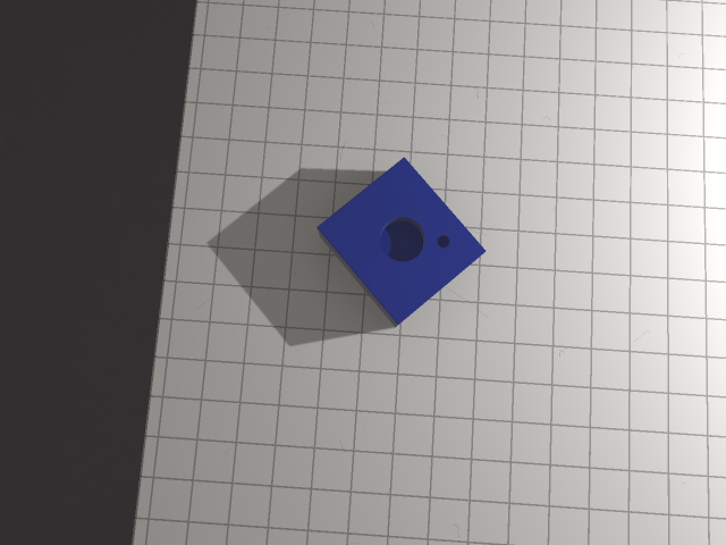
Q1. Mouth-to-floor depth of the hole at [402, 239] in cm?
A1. 1

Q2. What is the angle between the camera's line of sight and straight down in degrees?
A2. 8

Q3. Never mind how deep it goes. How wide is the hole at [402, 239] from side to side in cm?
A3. 3

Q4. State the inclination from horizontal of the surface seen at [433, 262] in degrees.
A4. 0

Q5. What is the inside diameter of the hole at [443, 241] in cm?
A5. 1

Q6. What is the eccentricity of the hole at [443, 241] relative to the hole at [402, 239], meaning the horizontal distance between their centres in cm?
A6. 3

